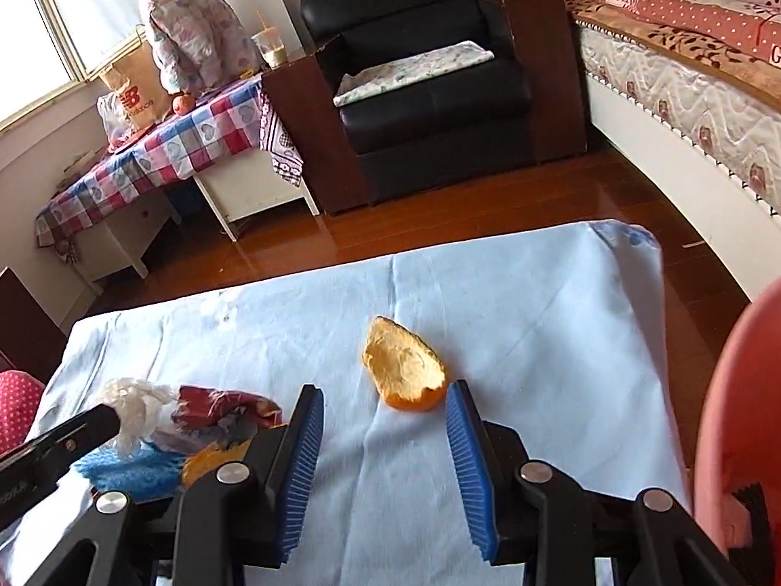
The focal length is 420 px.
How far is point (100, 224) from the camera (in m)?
1.465
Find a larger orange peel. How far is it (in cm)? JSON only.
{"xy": [405, 369], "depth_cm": 21.2}
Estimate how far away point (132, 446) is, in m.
0.186
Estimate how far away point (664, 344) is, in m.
0.175
